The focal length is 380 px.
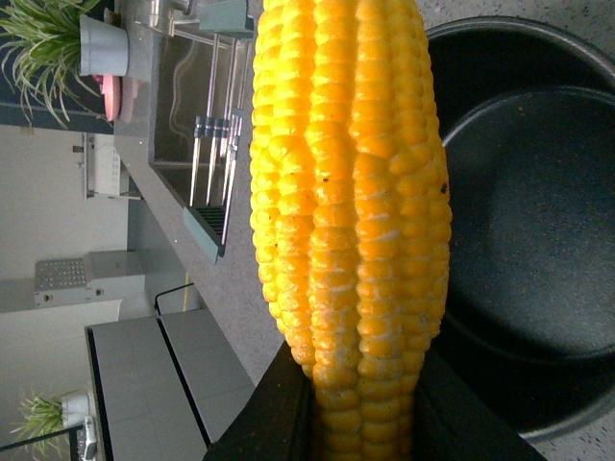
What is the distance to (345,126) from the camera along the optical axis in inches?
2.73

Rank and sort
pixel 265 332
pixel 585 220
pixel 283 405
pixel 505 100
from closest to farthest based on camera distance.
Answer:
pixel 283 405, pixel 585 220, pixel 505 100, pixel 265 332

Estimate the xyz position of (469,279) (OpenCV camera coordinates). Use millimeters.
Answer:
(99, 27, 235)

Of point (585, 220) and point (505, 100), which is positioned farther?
point (505, 100)

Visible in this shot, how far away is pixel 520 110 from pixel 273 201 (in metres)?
0.182

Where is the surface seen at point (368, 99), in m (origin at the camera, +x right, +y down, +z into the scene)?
(0.011, -0.025, 0.069)

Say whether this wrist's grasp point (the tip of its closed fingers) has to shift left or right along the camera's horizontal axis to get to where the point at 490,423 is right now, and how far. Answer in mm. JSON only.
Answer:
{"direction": "right", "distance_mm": 22}

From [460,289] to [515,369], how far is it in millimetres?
54

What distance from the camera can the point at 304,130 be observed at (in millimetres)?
72

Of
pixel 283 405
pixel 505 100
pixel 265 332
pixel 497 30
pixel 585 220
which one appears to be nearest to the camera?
pixel 283 405

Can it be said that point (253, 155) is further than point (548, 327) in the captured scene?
No

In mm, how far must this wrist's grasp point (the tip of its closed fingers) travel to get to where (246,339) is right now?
462

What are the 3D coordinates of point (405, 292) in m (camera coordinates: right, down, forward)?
(0.018, 0.011, 0.071)

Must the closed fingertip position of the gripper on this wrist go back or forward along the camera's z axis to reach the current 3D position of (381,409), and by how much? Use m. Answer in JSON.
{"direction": "back", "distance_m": 0.030}

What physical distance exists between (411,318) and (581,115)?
16.7 cm

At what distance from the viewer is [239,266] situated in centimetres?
53.9

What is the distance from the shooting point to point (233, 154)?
1.759 feet

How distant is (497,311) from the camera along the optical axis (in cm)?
22.0

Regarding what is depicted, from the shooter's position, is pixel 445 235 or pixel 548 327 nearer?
pixel 445 235

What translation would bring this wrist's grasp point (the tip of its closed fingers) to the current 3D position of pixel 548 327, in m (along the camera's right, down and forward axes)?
(0.117, 0.025, 0.097)

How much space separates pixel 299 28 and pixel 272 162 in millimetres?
26

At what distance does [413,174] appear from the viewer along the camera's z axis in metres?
0.070

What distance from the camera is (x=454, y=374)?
7.3 centimetres

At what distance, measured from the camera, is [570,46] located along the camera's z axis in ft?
0.383

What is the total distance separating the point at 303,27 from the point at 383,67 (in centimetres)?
1.8

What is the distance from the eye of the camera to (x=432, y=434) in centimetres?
6.5

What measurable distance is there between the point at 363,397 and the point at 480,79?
17.7cm
